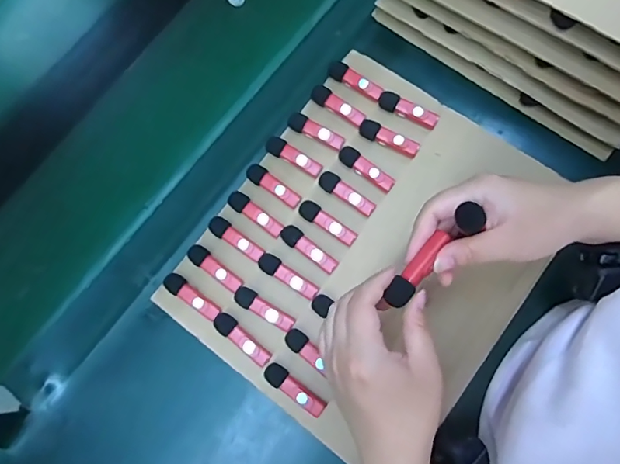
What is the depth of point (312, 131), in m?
0.484
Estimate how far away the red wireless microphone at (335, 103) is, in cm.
49.5
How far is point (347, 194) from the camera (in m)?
0.469
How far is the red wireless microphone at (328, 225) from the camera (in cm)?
46.9
